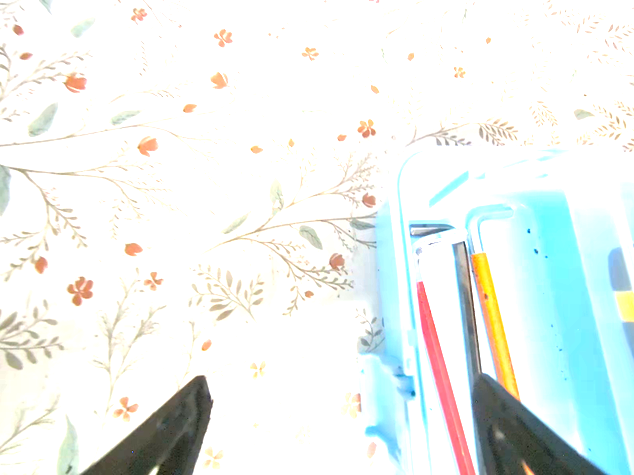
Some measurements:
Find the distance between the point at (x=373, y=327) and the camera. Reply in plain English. The camera sees the point at (x=373, y=327) at a depth of 19.4 centimetres.
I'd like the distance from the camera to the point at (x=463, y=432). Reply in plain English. From the viewpoint of this photo, the point at (x=463, y=432) is 17.9 centimetres away.
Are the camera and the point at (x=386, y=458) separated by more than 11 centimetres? Yes
